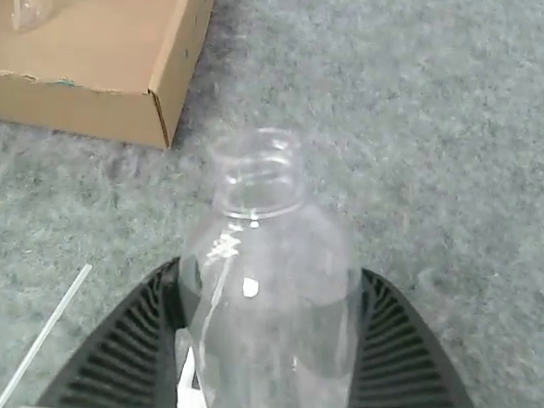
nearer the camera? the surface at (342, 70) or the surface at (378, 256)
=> The surface at (378, 256).
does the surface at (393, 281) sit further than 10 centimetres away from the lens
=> Yep.
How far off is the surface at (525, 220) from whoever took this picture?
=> 27.2 centimetres.
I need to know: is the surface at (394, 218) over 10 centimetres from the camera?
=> Yep.
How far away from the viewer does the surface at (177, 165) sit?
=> 27.3 centimetres.
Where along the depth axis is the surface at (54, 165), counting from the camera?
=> 26.7 centimetres.
